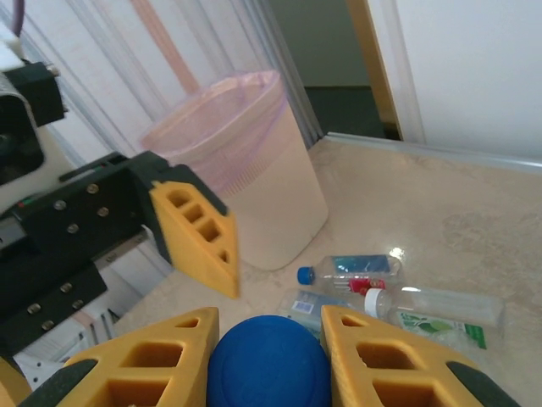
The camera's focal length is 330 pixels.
How far does the camera sit from point (16, 265)?
[A] 269 millimetres
[B] 151 millimetres

B

Which of point (308, 121) and point (418, 258) is at the greater distance from the camera?
[A] point (418, 258)
[B] point (308, 121)

B

What's the z-distance of point (381, 133) from the camera?
[A] 576 millimetres
[B] 910 millimetres
[C] 365 millimetres
[D] 1438 millimetres

B

How far off is point (46, 117) from point (69, 214)?
[A] 49 millimetres
[B] 160 millimetres
[C] 27 millimetres
[D] 89 millimetres

A

Does point (15, 128) appear deeper in the image than point (69, 214)?
[A] No
[B] Yes

A

Taking depth into account, what's the distance between point (16, 265) and point (418, 258)?
[A] 519 millimetres
[B] 1043 millimetres
[C] 2097 millimetres
[D] 258 millimetres

A

